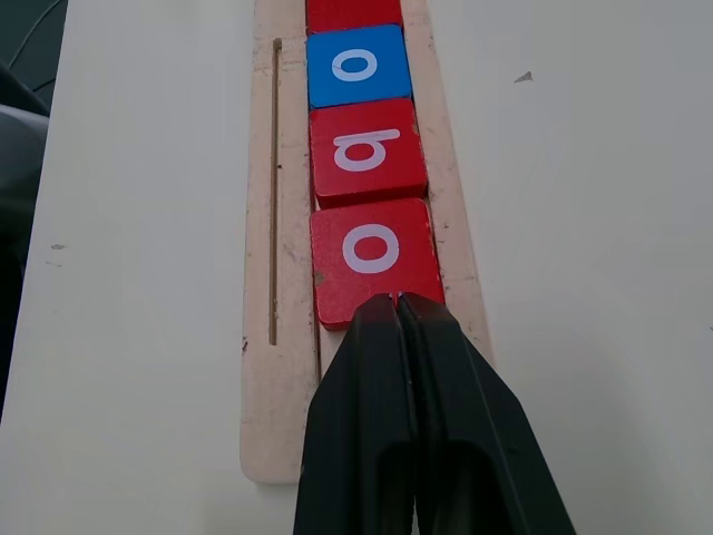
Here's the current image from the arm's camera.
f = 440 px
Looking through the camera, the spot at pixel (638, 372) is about 11.3 centimetres away.
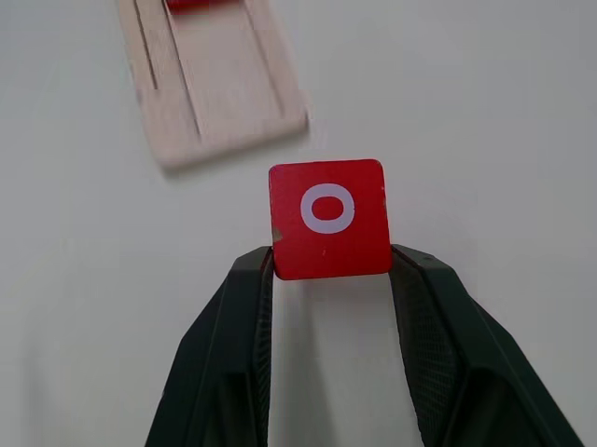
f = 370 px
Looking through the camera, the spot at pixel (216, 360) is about 6.1 centimetres away.
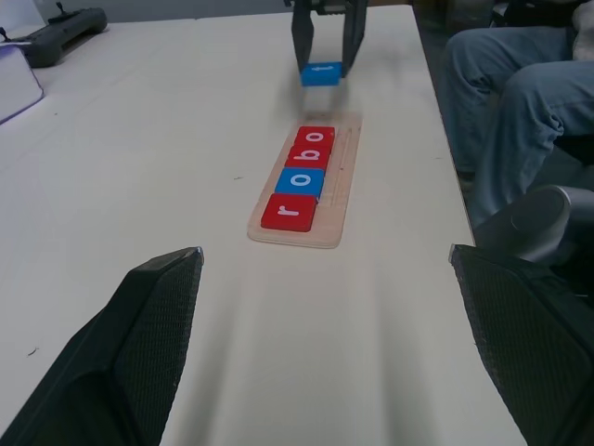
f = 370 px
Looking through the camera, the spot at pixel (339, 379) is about 17.0 centimetres away.
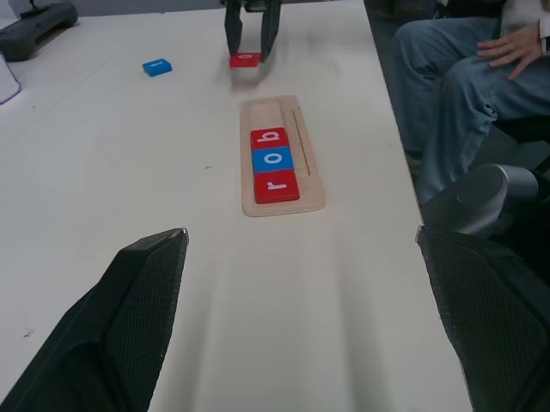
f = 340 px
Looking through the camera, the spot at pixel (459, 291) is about 8.1 centimetres away.
